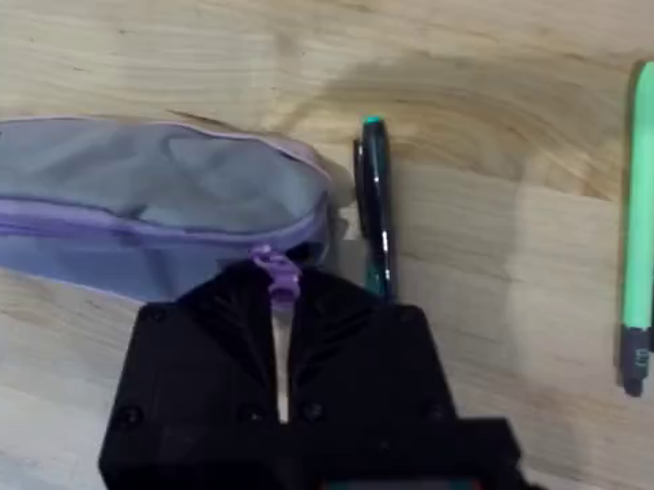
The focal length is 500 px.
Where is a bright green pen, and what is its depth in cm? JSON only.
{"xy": [645, 217], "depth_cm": 21.3}
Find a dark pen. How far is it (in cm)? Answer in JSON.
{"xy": [375, 204], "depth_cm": 23.5}
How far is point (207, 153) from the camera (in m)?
0.22
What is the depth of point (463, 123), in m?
0.23
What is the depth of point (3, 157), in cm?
20.7
